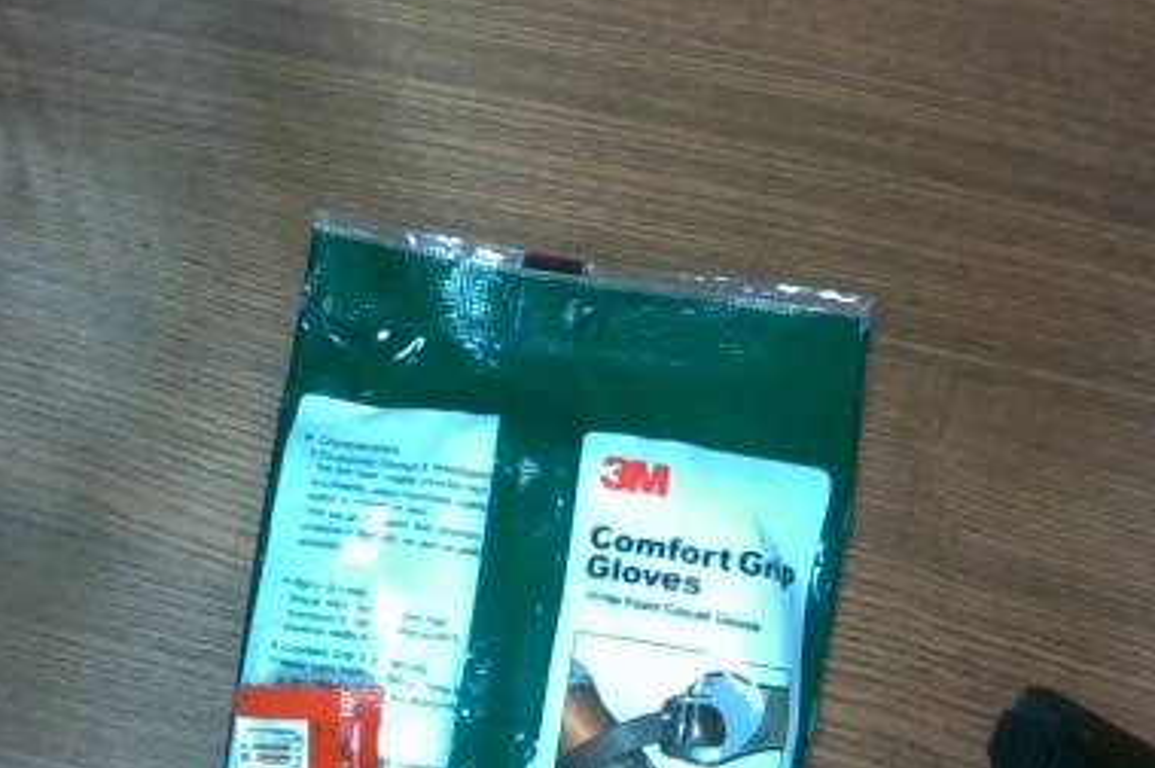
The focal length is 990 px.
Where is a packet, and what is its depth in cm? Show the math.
Pixel: (559, 498)
Opposite edges: (257, 571), (825, 651)
Size in pixels = √((825 - 257)² + (651 - 571)²) = 574 px
Real size ≈ 13.5 cm
Depth = focal length × real size / size in pixels = 990 × 13.5 / 574 = 23.3 cm
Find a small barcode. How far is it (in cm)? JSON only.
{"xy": [269, 739], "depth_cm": 21.6}
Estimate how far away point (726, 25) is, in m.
0.265
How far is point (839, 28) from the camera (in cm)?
26.4
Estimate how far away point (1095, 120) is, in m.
0.259
